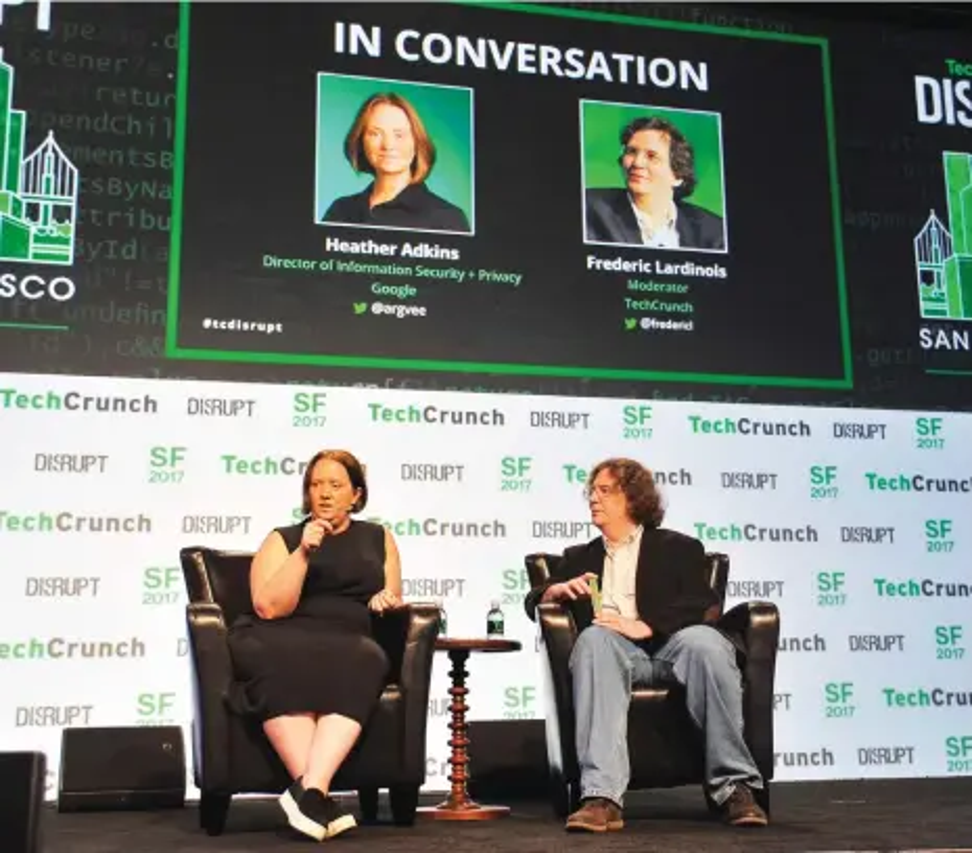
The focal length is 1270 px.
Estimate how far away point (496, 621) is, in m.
3.77
